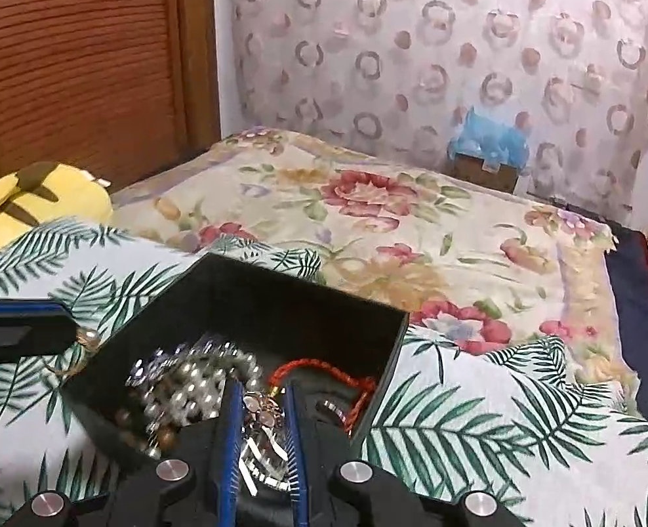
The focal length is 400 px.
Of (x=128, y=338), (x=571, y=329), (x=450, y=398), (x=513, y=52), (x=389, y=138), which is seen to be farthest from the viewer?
(x=389, y=138)

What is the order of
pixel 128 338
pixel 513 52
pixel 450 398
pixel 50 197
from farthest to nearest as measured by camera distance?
pixel 513 52 → pixel 50 197 → pixel 450 398 → pixel 128 338

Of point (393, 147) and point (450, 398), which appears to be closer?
point (450, 398)

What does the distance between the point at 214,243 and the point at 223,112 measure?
1709 millimetres

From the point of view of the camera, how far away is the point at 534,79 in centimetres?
156.7

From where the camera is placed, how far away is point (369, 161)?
1.326 meters

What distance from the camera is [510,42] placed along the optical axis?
5.018 ft

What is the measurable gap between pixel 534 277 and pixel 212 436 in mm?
925

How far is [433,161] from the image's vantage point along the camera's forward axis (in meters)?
1.973

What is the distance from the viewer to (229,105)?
223.4 centimetres

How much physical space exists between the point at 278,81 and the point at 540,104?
1.359 metres

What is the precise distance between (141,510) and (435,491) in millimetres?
165

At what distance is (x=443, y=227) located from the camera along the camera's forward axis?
3.333 ft

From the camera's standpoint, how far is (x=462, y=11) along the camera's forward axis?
1.538m

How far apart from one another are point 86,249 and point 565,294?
36.13 inches

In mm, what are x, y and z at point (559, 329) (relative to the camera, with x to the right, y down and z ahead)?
(476, 119, 705)

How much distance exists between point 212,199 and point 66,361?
0.812m

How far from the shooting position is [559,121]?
1598 millimetres

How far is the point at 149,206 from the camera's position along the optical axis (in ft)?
2.871

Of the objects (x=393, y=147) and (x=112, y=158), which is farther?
(x=393, y=147)

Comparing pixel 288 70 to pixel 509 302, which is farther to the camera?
pixel 288 70

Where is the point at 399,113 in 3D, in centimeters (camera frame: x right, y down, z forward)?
(39.3, -74.9, 192.1)

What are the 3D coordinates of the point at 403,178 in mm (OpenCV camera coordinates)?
(250, -265, 1228)
